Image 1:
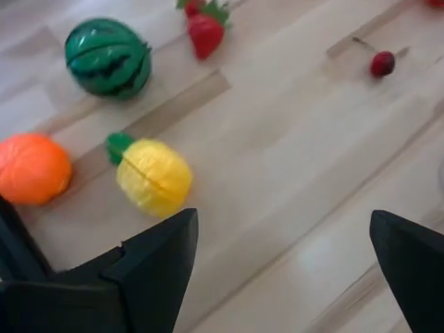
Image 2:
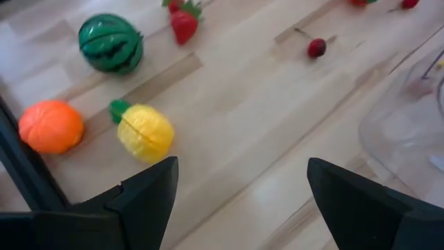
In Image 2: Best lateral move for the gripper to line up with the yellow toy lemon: left.
